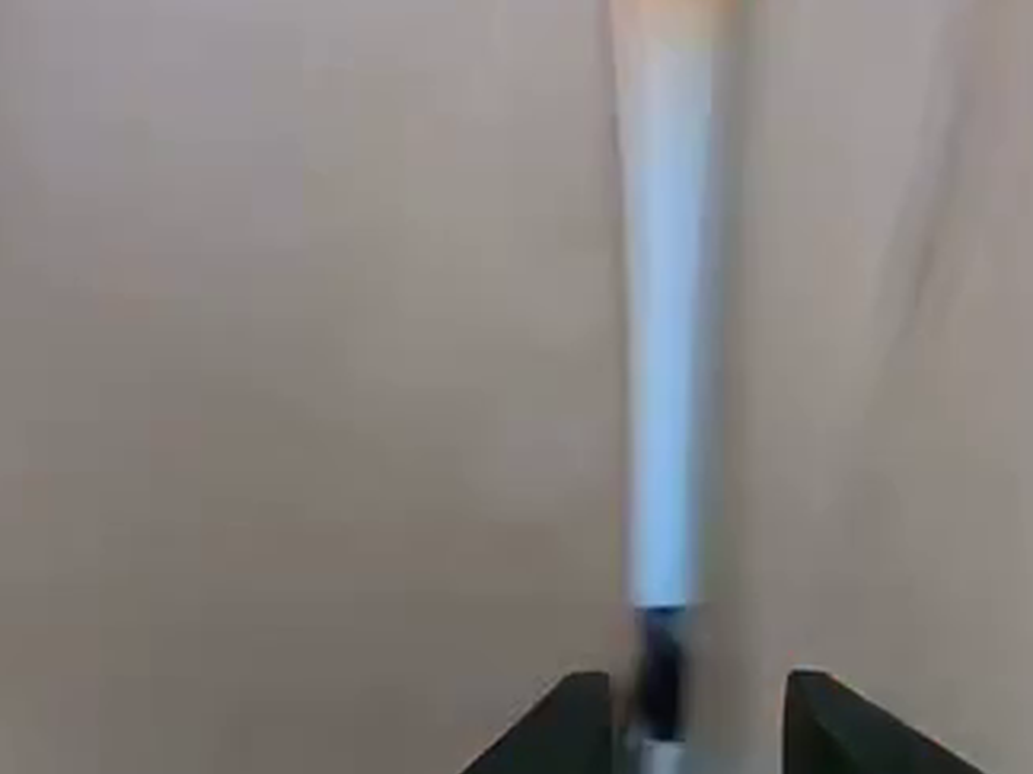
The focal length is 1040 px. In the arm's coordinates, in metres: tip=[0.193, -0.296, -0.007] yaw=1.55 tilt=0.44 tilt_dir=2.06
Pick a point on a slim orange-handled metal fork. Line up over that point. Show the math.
Slim orange-handled metal fork: at (664, 441)
Spot straight below the gripper: (668, 696)
Error right in the image ≈ -0.001 m
Error up in the image ≈ 0.029 m
Image right, in the arm's axes = (cos(yaw), sin(yaw)) = (cos(1.55), sin(1.55)) = (0.021, 1.000)
Image up, in the arm's axes = (-sin(yaw), cos(yaw)) = (-1.000, 0.021)
Move = error right × image right + error up × image up = -0.001 × (0.021, 1.000) + 0.029 × (-1.000, 0.021) = (-0.029, 0.000) m
New position = tip + move = (0.193, -0.296) + (-0.029, 0.000) = (0.164, -0.296) m
Length of the move = √((-0.029)² + 0.000²) = 0.029 m
Lined up before moving (within 0.02 m)? 0.029 ≥ 0.02, so no
